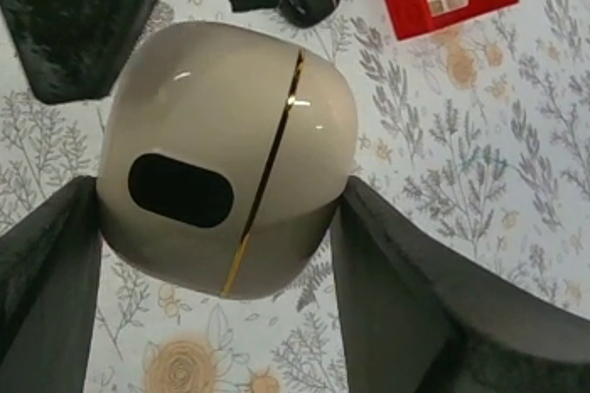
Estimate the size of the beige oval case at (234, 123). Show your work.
Physical size ≈ 4.8 cm
Edge pixels: (191, 286), (258, 34)
Apparent size = √((258 − 191)² + (286 − 34)²) = 261 px
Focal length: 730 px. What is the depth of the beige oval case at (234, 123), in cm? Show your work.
Distance = focal length × physical size / apparent size = 730 × 4.8 / 261 = 13.4 cm
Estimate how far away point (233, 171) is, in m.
0.124
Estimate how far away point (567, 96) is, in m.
0.597
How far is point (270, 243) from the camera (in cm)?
13.0
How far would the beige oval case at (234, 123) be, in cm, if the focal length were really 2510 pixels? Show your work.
Distance = focal length × physical size / apparent size = 2510 × 4.8 / 261 = 46.2 cm
